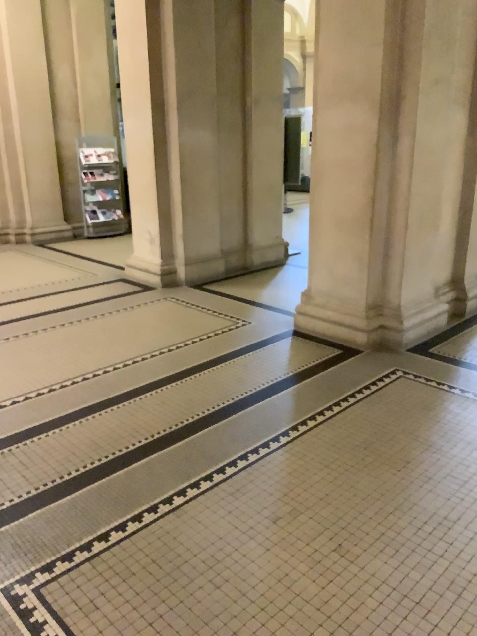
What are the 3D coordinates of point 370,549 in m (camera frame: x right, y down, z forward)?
(0.51, 0.92, 2.06)

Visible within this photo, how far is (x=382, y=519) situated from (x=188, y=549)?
0.81m

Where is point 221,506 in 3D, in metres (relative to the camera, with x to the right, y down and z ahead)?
(-0.07, 0.85, 2.31)

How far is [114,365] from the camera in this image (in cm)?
381

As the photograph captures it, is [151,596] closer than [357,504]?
Yes

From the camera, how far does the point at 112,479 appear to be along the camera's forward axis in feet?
8.23

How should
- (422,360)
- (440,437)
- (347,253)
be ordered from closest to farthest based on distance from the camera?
(440,437) < (422,360) < (347,253)

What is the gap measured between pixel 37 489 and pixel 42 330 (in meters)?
2.30

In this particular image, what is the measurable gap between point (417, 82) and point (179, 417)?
2.72 meters

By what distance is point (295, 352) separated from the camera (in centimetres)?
400

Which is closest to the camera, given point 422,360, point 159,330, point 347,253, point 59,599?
point 59,599

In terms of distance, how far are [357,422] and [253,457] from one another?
2.24 ft

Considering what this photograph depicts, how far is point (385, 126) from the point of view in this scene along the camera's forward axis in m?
3.71

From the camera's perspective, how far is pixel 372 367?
12.2ft

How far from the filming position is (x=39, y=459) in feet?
8.74

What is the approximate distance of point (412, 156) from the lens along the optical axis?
377 cm

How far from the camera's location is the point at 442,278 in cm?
452

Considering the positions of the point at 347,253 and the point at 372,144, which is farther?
the point at 347,253

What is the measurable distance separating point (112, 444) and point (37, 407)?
692 millimetres

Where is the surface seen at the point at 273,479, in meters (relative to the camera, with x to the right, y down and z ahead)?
(0.17, 0.79, 2.50)

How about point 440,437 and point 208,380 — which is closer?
point 440,437

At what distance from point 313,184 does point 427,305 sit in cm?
136

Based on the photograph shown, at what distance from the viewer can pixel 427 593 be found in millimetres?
1856
